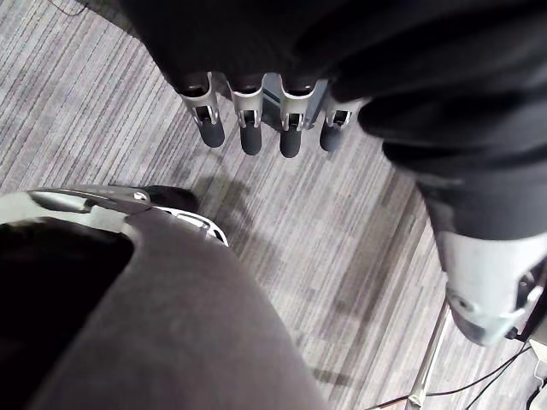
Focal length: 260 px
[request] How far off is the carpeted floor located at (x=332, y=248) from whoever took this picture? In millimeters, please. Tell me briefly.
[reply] The distance from the camera to the carpeted floor located at (x=332, y=248) is 742 mm.
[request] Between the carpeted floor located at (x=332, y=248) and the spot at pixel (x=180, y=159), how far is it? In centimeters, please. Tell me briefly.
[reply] The spot at pixel (x=180, y=159) and the carpeted floor located at (x=332, y=248) are 46.0 cm apart.
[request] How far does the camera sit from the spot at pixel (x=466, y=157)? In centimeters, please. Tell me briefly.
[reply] The range from the camera to the spot at pixel (x=466, y=157) is 6.3 cm.
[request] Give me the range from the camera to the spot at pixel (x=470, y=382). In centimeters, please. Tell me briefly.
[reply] The depth of the spot at pixel (x=470, y=382) is 104.2 cm.
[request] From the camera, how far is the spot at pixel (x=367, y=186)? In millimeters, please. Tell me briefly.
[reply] The spot at pixel (x=367, y=186) is at a depth of 771 mm.
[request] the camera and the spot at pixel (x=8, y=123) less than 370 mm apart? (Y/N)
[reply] N
